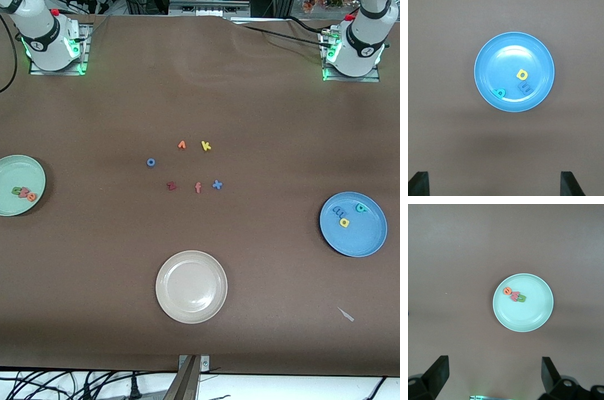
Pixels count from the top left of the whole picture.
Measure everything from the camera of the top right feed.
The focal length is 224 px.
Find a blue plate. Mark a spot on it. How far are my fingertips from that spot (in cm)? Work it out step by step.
Where the fingertips would meet: pixel (495, 176), depth ≈ 16.4 cm
Blue plate: pixel (490, 55), depth ≈ 56.0 cm
Forward = object depth - fingertip depth = 56.0 - 16.4 = 39.6 cm
Right of the fingertips ≈ -3.7 cm
Down from the fingertips ≈ -15.3 cm
Total distance = √(forward² + right² + down²) = √(39.6² + (-3.7)² + (-15.3)²) = 42.6 cm
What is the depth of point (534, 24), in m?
0.56
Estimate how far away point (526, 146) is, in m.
0.60
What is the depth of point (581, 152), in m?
0.60
